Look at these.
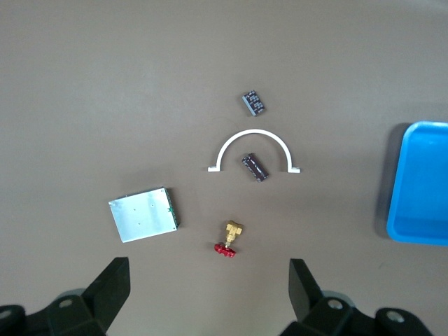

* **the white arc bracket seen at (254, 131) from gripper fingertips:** 17.5 inches.
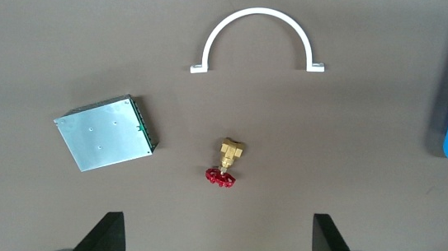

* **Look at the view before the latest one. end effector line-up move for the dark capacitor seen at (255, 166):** 2.8 inches right; 1.3 inches up.
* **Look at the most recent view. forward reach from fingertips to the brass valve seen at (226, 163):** 14.1 inches.
